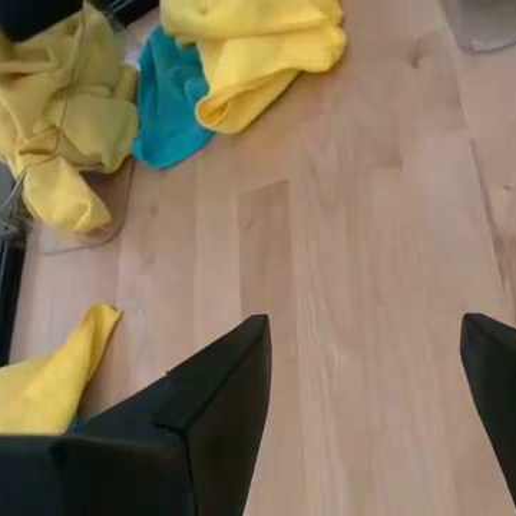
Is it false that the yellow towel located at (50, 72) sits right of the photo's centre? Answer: Yes.
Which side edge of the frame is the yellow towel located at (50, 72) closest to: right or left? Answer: Left.
